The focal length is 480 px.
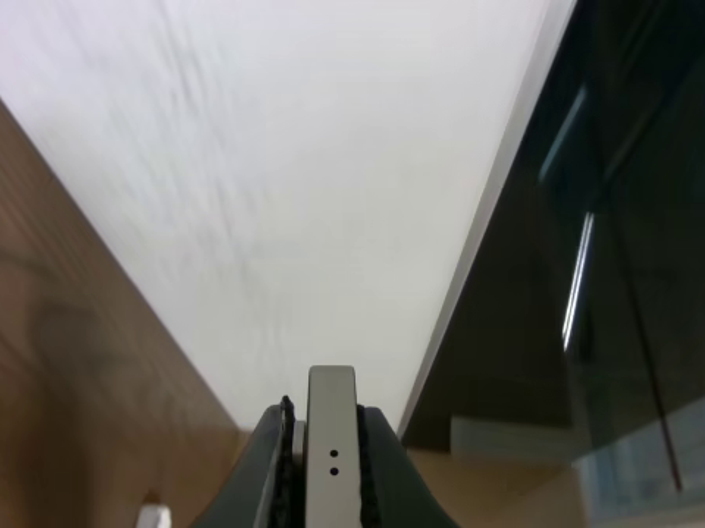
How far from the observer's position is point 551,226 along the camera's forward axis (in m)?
0.47

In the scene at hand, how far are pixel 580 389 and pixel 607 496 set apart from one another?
2.50 metres

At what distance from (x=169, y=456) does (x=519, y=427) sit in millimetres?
723

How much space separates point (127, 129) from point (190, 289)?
24.3 centimetres

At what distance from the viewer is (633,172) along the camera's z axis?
1.336ft

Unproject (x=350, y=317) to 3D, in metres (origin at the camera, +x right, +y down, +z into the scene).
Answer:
(-0.003, 0.064, 0.567)

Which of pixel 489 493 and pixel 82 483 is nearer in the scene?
pixel 82 483

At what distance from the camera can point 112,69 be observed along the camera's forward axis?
0.30m

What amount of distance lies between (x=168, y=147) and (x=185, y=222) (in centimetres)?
9.7

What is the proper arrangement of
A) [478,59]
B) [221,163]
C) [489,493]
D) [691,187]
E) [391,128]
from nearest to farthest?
[478,59] → [391,128] → [221,163] → [691,187] → [489,493]

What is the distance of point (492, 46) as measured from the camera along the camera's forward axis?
0.27 m

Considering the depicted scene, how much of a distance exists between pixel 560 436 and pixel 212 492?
749 mm

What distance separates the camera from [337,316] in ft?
1.87

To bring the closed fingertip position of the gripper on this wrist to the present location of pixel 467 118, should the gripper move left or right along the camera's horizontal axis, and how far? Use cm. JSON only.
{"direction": "right", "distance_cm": 7.9}

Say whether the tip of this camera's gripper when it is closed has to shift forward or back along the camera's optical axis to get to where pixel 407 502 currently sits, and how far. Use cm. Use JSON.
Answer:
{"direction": "back", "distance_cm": 3.5}

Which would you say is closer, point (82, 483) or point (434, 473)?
point (82, 483)

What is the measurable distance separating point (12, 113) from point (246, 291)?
0.28m

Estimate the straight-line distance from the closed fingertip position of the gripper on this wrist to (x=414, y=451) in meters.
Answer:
1.10

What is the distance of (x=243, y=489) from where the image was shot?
63 millimetres

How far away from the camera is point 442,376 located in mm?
831

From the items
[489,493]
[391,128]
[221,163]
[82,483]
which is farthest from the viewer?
[489,493]

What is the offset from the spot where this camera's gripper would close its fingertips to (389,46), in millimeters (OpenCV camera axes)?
(25, -160, 181)

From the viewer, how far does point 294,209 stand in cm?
40.8

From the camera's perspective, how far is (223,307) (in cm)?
58.5

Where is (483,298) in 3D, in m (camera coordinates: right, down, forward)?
(0.163, 0.043, 0.596)

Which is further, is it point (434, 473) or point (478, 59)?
point (434, 473)

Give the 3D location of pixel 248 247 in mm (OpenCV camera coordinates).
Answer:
(-101, -16, 464)
